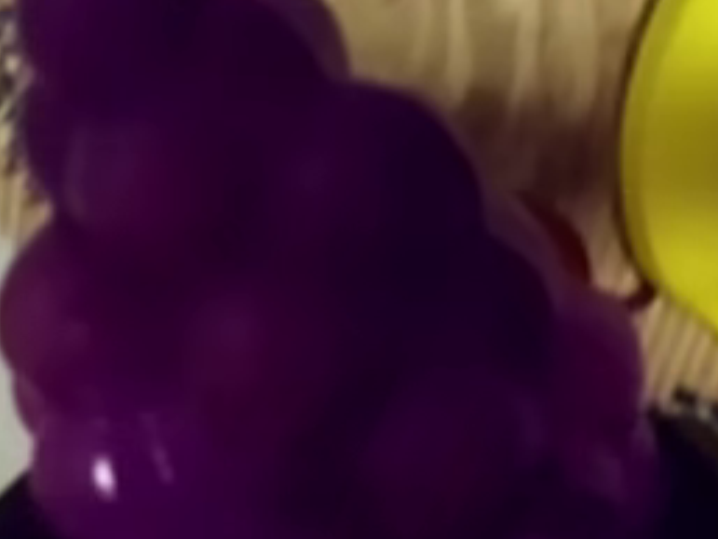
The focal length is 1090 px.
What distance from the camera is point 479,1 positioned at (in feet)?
0.94

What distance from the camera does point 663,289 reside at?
27.7cm

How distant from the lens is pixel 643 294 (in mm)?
294

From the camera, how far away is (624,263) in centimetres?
29.5

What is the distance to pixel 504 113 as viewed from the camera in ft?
0.96

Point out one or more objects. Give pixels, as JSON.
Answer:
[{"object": "grapes", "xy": [314, 384]}]

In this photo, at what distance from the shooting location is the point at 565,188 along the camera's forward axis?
0.29 m
